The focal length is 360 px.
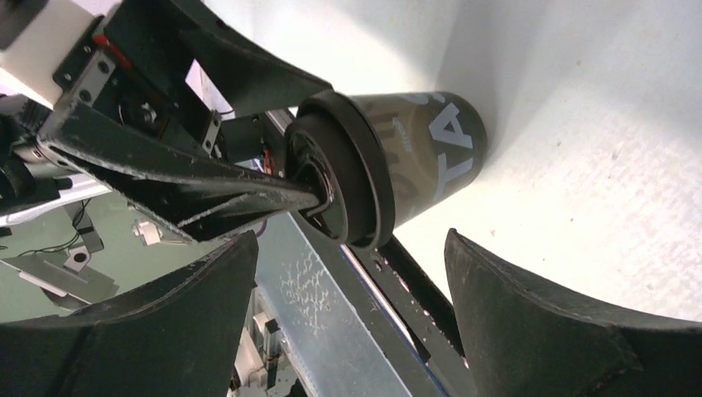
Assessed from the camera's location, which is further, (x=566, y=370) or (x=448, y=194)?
(x=448, y=194)

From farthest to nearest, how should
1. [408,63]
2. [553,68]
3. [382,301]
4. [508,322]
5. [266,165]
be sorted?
[266,165], [382,301], [408,63], [553,68], [508,322]

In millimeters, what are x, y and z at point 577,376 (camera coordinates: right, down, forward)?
(39, 31, 62)

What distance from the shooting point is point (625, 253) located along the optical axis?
0.177m

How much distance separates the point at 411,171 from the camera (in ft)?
0.584

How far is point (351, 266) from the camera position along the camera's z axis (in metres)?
0.423

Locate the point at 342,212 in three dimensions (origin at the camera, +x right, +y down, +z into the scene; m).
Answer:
(-0.006, 0.007, 0.175)

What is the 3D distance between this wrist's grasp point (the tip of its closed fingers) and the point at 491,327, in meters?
0.067

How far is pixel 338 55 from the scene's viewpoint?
32.9cm

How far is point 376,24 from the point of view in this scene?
276 mm

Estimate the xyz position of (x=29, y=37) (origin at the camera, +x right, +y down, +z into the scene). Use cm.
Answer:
(-14.2, -7.1, 15.5)

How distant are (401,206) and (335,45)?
0.212 m

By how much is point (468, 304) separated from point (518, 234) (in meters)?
0.128

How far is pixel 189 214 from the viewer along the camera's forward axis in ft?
0.646

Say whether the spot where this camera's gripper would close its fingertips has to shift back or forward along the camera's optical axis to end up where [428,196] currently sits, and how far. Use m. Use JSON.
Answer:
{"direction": "forward", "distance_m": 0.043}

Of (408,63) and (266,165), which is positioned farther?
(266,165)

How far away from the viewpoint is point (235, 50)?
0.219 m

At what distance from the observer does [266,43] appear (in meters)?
0.446

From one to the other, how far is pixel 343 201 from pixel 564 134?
0.397 ft

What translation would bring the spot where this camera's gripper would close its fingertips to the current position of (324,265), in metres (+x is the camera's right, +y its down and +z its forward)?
(-0.037, 0.072, 0.329)

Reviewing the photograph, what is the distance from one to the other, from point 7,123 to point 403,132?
8.49 inches

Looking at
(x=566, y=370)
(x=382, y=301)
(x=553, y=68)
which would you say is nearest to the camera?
(x=566, y=370)

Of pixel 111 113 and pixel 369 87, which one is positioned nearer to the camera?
pixel 111 113

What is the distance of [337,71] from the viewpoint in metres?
0.338

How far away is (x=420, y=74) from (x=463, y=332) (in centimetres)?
18.7

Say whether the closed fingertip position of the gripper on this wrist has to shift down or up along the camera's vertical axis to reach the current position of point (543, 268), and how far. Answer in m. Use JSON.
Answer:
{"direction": "down", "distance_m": 0.026}

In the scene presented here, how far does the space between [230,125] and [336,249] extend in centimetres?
22.3
